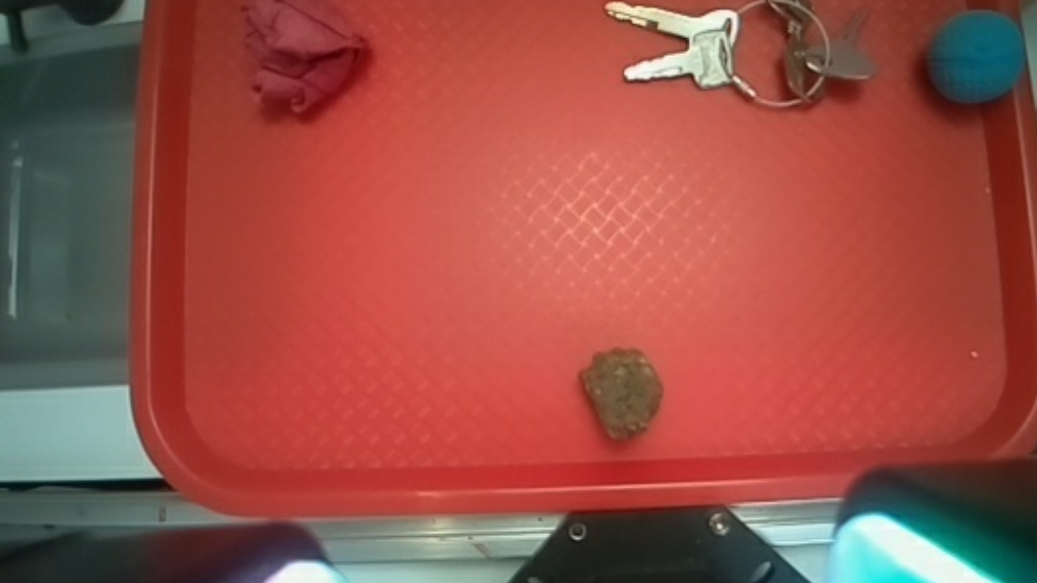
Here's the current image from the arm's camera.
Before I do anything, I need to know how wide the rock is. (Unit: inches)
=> Roughly 1.3 in
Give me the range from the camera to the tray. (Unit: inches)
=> Roughly 10.8 in
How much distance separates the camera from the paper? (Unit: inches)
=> Roughly 11.1 in
